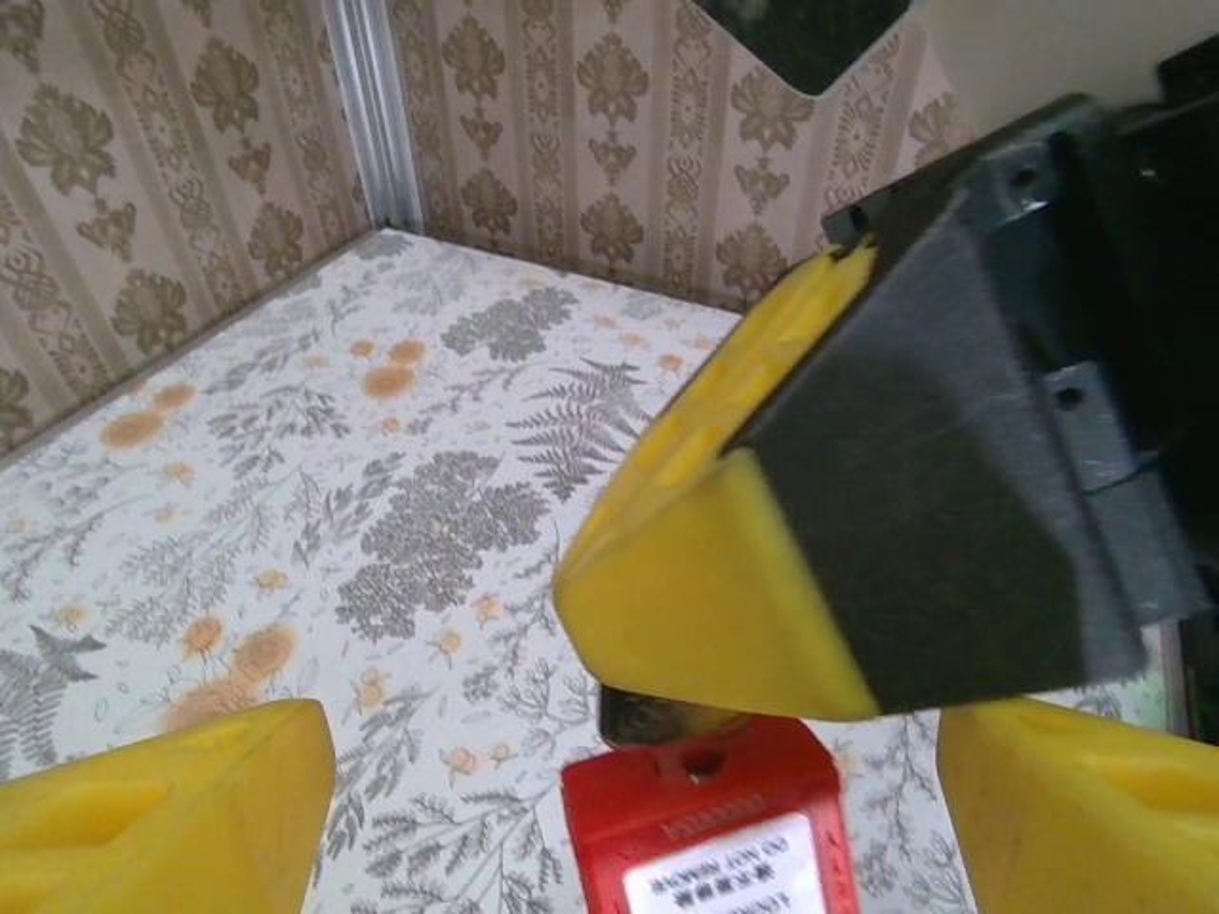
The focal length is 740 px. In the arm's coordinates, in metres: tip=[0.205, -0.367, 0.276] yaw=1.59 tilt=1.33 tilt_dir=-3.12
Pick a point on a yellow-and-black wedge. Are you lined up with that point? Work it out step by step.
Yellow-and-black wedge: at (762, 553)
Where the gripper would land, going straight down: (629, 803)
Gap right in the image ~ 0.014 m
Gap up in the image ~ 0.005 m
Image right, in the arm's axes = (cos(yaw), sin(yaw)) = (cos(1.59), sin(1.59)) = (-0.019, 1.000)
Image up, in the arm's axes = (-sin(yaw), cos(yaw)) = (-1.000, -0.019)
Move = gap right * image right + gap up * image up = 0.014 * (-0.019, 1.000) + 0.005 * (-1.000, -0.019) = (-0.005, 0.014) m
Target = tip + move = (0.205, -0.367) + (-0.005, 0.014) = (0.200, -0.353) m
Distance to move = sqrt((-0.005)**2 + 0.014**2) = 0.015 m
Lined up (within 0.02 m)? 0.015 < 0.02, so yes
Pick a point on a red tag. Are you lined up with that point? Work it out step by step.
Red tag: at (715, 846)
Where the gripper would land, going straight down: (629, 803)
Gap right in the image ~ 0.012 m
Gap up in the image ~ -0.004 m
Image right, in the arm's axes = (cos(yaw), sin(yaw)) = (cos(1.59), sin(1.59)) = (-0.019, 1.000)
Image up, in the arm's axes = (-sin(yaw), cos(yaw)) = (-1.000, -0.019)
Move = gap right * image right + gap up * image up = 0.012 * (-0.019, 1.000) + (-0.004) * (-1.000, -0.019) = (0.004, 0.012) m
Target = tip + move = (0.205, -0.367) + (0.004, 0.012) = (0.209, -0.355) m
Distance to move = sqrt(0.004**2 + 0.012**2) = 0.013 m
Lined up (within 0.02 m)? 0.013 < 0.02, so yes
